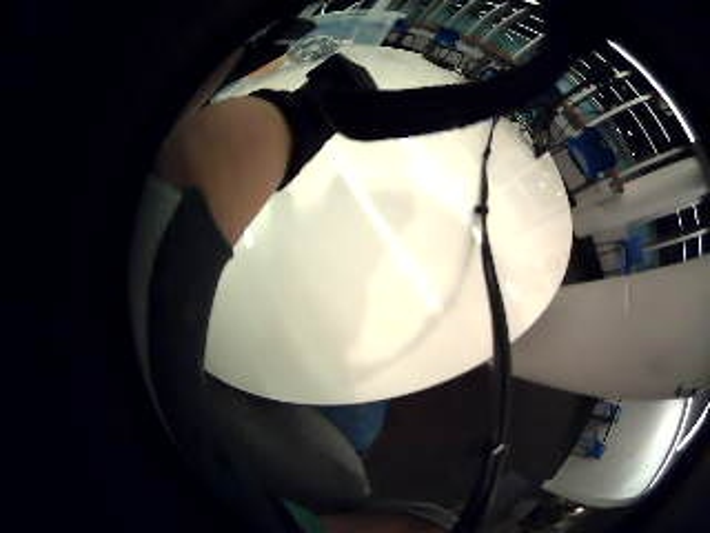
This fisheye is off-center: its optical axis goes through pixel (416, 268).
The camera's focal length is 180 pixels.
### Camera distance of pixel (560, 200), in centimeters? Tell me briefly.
Roughly 31.0cm.

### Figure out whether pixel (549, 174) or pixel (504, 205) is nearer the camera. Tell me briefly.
Pixel (504, 205), by the look of it.

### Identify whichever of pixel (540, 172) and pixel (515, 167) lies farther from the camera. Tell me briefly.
That would be pixel (540, 172).

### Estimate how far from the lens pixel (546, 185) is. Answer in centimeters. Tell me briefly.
The depth is 30.5cm.

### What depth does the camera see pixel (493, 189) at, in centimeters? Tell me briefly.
About 22.8cm from the camera.

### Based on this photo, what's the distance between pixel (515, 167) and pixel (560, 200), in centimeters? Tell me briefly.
About 15.2cm.

